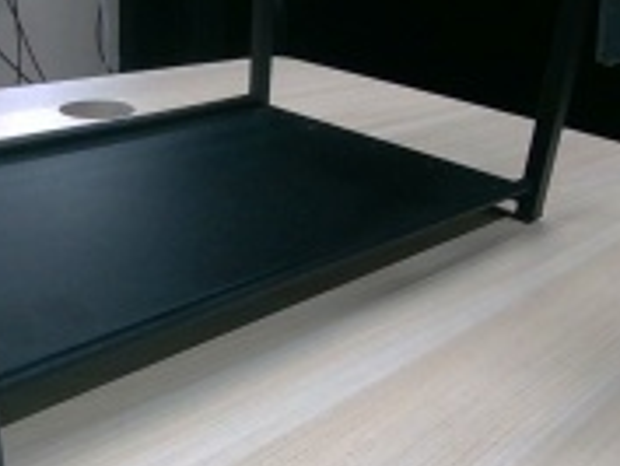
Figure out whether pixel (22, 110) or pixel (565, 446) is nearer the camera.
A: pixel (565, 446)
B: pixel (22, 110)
A

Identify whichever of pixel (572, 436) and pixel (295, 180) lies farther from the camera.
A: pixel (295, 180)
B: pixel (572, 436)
A

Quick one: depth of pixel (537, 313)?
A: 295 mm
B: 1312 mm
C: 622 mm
A

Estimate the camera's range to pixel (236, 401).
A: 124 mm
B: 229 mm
B

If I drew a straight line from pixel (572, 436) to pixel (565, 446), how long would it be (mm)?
6 mm

